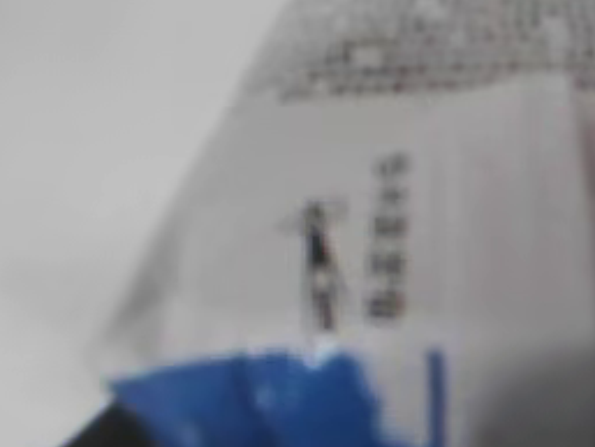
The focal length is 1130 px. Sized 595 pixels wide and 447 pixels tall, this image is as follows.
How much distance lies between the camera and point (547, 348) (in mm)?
61

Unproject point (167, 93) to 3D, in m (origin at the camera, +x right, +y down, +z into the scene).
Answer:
(-0.024, -0.024, 0.215)

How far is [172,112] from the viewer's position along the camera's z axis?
0.710 feet

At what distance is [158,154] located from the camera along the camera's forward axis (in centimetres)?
22.1

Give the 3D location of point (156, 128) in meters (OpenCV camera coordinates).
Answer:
(-0.026, -0.018, 0.219)

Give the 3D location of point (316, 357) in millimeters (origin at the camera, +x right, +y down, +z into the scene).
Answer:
(1, 7, 62)

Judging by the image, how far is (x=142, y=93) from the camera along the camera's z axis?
216 millimetres

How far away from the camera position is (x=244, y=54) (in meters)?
0.209

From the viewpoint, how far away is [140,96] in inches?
8.51

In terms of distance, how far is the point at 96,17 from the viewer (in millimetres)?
210

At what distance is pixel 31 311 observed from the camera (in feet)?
0.796

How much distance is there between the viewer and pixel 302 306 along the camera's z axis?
6.4cm
